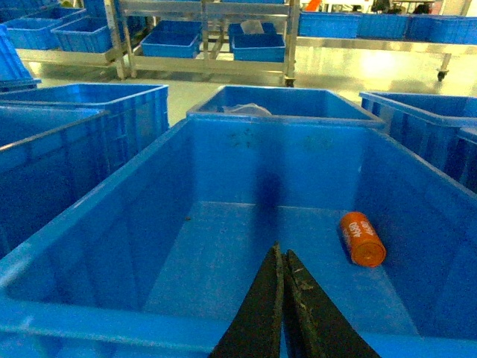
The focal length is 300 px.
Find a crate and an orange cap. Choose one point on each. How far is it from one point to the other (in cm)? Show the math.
Crate: at (105, 224), depth ≈ 23.6 cm
Orange cap: at (363, 239), depth ≈ 40.8 cm
Difference in the image plane ≈ 27.5 cm
Depth difference = 40.8 − 23.6 = 17.2 cm
Distance = √(difference in the image plane² + depth difference²) = √(27.5² + 17.2²) = 32.4 cm
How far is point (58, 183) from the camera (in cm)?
42.2
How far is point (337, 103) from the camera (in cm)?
80.9
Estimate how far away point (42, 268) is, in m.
0.17
